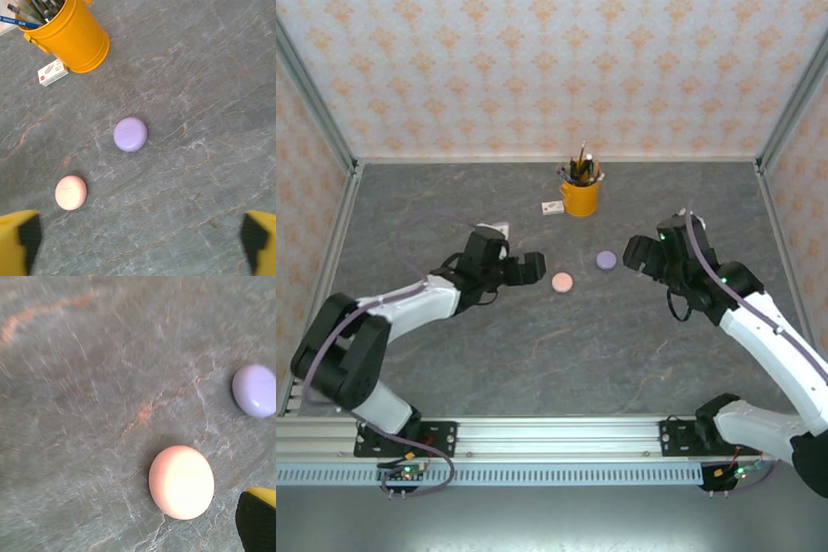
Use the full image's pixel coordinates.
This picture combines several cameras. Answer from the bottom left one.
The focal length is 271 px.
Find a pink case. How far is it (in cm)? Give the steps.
Position in the image: (181, 482)
Endpoints: (181, 445), (181, 519)
Apparent size = 519 - 445 = 74 px
Physical size: about 4.8 cm
Depth = focal length * physical size / apparent size = 271 * 4.8 / 74 = 17.6 cm
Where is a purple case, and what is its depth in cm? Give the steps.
Position in the image: (257, 390)
Endpoints: (244, 367), (268, 415)
Apparent size = sqrt((268 - 244)^2 + (415 - 367)^2) = 54 px
Physical size: about 4.8 cm
Depth = focal length * physical size / apparent size = 271 * 4.8 / 54 = 24.1 cm
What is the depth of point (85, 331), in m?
0.204
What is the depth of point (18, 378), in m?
0.174
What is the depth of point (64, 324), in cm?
19.8
